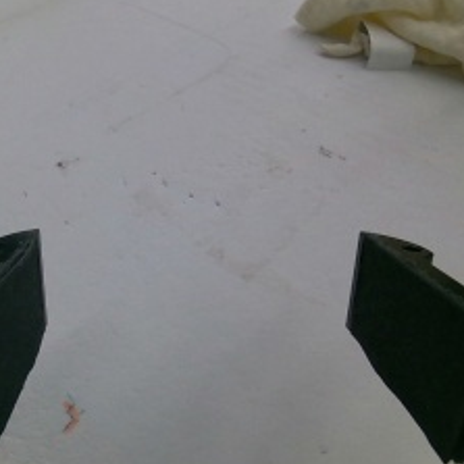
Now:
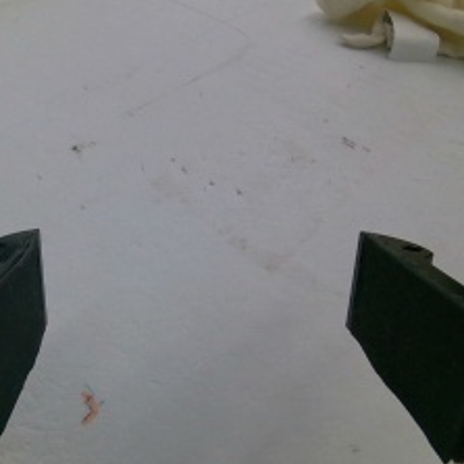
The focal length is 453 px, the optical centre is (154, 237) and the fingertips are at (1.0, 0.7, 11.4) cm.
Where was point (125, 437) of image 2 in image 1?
[105, 444]
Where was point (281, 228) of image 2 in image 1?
[257, 238]
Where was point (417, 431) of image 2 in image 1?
[396, 432]
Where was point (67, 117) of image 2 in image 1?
[52, 134]
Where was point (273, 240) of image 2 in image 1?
[249, 249]
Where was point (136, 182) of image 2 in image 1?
[118, 196]
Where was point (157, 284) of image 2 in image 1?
[137, 295]
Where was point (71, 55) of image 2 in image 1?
[57, 72]
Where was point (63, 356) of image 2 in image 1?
[46, 367]
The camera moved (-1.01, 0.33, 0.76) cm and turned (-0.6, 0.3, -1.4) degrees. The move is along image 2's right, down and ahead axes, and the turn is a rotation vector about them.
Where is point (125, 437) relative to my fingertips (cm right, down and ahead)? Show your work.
Same point in image 1: (105, 444)
Lens distortion: small
With the camera's turn undone = (105, 444) rotated by (0.6, -0.3, 1.4) degrees = (98, 437)
Disparity in x = 98 - 125 = -27 px
Pixels from centre = 98 - 154 = -56 px
Depth = (focal length * move right - pixels from centre * move ahead) / disparity = (453 * (-1.01) - (-56) * 0.76) / (-27) = (-457.53 - (-42.56)) / (-27) = -414.97 / (-27) = 15.4 cm
Right of the camera = (x - centre x) * depth / focal length = (125 - 154) * 15.4 / 453 = -1.0 cm
Down from the camera = (y - centre y) * depth / focal length = (437 - 237) * 15.4 / 453 = 6.8 cm
From the fingertips = (right, down, depth) - fingertips = (-1.0, 6.8, 15.4) - (1.0, 0.7, 11.4) = (-2.0, 6.1, 4.0) cm
Between the fingers? no
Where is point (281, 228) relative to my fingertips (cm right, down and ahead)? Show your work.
Same point in image 1: (257, 238)
Lens distortion: small
With the camera's turn undone = (257, 238) rotated by (0.6, -0.3, 1.4) degrees = (255, 236)
Disparity in x = 255 - 281 = -26 px
Pixels from centre = 255 - 154 = 101 px
Depth = (focal length * move right - pixels from centre * move ahead) / disparity = (453 * (-1.01) - 101 * 0.76) / (-26) = (-457.53 - 76.76) / (-26) = -534.29 / (-26) = 20.5 cm
Right of the camera = (x - centre x) * depth / focal length = (281 - 154) * 20.5 / 453 = 5.7 cm
Down from the camera = (y - centre y) * depth / focal length = (228 - 237) * 20.5 / 453 = -0.4 cm
From the fingertips = (right, down, depth) - fingertips = (5.7, -0.4, 20.5) - (1.0, 0.7, 11.4) = (4.7, -1.1, 9.1) cm
Between the fingers? no
